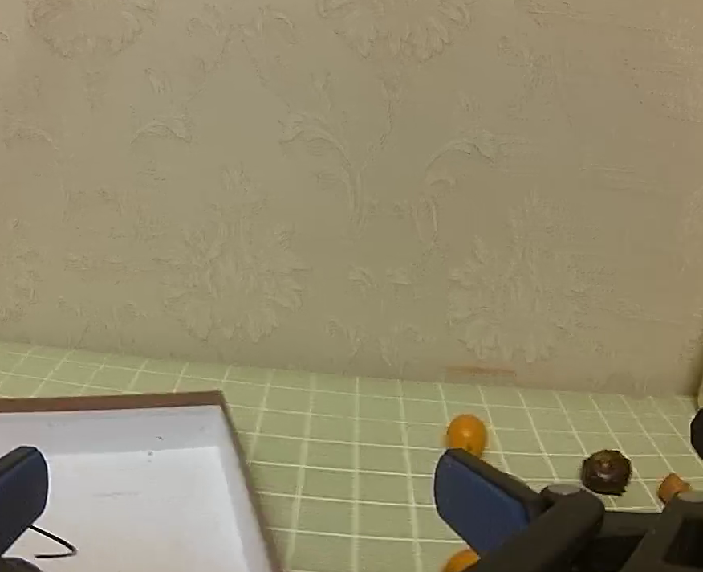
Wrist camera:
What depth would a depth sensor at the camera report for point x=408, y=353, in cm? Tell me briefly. About 56.0 cm from the camera.
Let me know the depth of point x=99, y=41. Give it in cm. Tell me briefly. 46.6 cm or so.
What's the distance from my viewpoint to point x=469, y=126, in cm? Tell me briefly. It's 50.0 cm away.
